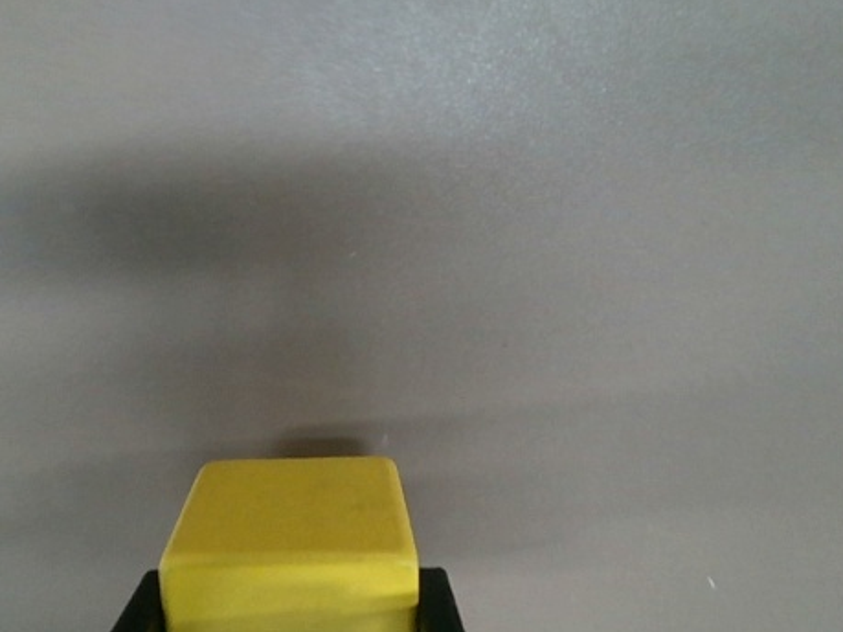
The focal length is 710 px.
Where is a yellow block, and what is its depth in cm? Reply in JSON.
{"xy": [291, 563], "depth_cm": 13.1}
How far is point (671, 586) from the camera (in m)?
0.210
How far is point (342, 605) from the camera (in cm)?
13.1
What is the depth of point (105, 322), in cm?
18.6
